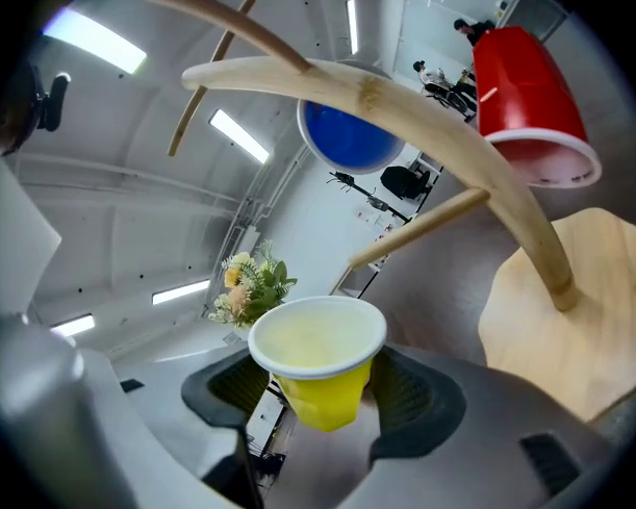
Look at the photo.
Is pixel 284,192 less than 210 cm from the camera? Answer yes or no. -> No
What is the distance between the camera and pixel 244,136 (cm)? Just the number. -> 167.9
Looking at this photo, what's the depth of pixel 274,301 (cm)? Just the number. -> 23.9
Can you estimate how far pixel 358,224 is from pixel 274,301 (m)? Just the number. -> 3.119
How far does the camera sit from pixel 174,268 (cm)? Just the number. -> 238.6
